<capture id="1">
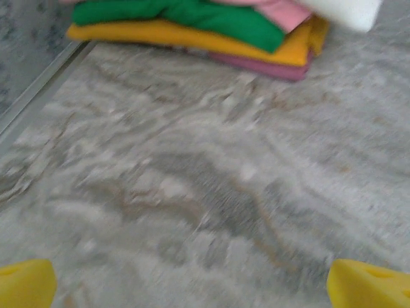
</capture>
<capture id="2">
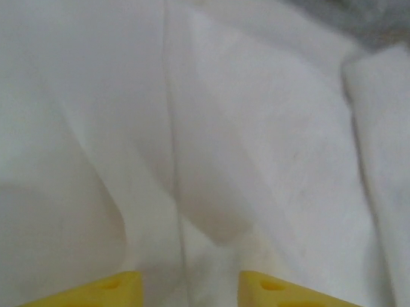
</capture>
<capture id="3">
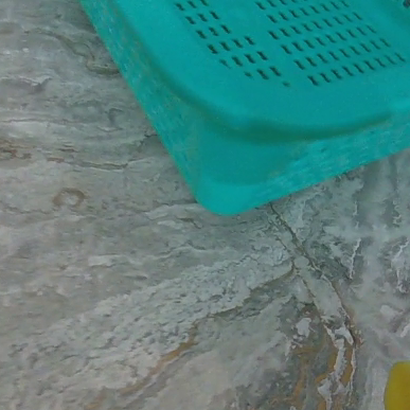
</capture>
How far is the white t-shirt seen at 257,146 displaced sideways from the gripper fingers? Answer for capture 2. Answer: 2.8 centimetres right
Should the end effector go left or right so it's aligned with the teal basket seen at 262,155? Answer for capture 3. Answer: right
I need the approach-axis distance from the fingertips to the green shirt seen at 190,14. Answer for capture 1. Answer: 19.9 centimetres
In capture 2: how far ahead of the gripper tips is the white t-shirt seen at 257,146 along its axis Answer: 4.9 centimetres
